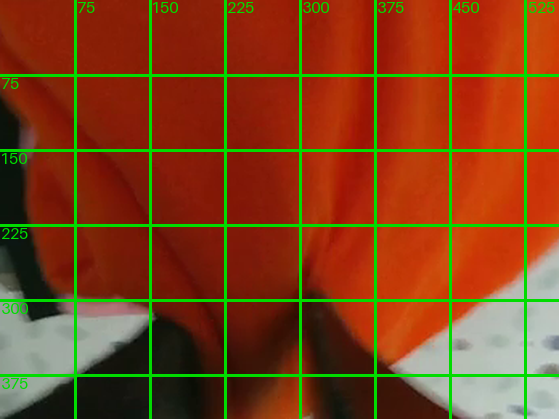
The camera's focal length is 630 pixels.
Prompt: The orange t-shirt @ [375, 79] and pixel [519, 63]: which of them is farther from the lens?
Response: pixel [519, 63]

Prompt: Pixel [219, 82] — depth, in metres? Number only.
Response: 0.140

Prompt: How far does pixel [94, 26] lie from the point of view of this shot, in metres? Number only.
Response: 0.136

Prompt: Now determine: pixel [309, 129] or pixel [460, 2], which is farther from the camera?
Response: pixel [460, 2]

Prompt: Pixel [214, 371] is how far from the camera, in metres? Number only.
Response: 0.131

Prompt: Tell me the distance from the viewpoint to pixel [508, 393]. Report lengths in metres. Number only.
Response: 0.390

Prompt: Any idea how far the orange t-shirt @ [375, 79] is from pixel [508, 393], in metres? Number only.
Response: 0.298

